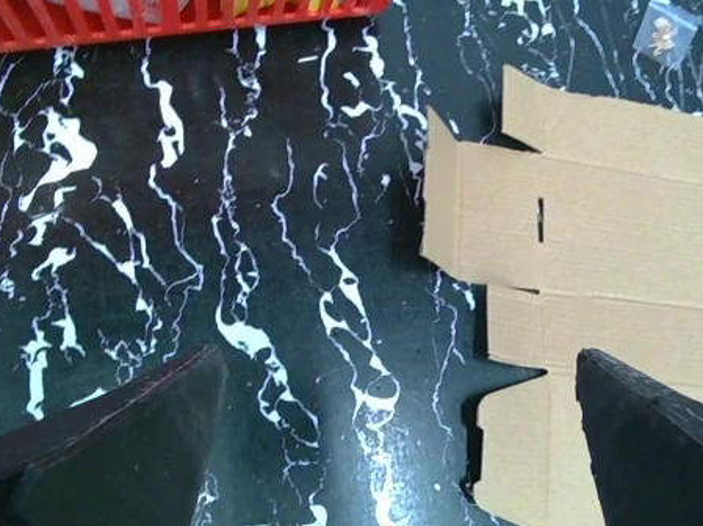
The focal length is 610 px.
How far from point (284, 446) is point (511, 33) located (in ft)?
0.990

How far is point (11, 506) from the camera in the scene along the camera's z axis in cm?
7.2

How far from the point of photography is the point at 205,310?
32.8 cm

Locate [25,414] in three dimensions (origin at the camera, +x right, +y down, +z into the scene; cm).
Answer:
(-15.5, 7.2, 30.3)

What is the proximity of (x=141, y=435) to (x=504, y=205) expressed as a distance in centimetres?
30.1

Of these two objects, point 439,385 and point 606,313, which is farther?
point 606,313

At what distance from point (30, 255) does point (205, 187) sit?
0.094 m

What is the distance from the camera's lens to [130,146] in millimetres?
346

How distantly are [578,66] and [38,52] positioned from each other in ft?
1.093

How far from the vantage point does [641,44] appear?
421 mm

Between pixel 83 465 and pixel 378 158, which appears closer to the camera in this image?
pixel 83 465

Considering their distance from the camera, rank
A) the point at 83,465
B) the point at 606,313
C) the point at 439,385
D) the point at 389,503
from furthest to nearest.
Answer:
the point at 606,313 > the point at 439,385 > the point at 389,503 > the point at 83,465

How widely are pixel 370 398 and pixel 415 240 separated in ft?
0.311

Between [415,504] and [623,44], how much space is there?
34.2cm

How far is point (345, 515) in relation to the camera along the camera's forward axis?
0.311 meters

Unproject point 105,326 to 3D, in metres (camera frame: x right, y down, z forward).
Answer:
(-0.124, 0.032, 0.319)

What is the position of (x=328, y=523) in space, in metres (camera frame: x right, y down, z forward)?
(-0.012, 0.133, 0.309)

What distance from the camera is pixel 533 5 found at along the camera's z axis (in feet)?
1.367

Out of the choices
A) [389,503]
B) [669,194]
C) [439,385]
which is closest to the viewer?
[389,503]

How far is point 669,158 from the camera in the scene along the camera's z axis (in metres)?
0.399

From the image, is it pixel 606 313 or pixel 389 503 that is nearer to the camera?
pixel 389 503

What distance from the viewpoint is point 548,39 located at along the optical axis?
0.411 meters

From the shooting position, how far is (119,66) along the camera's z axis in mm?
357
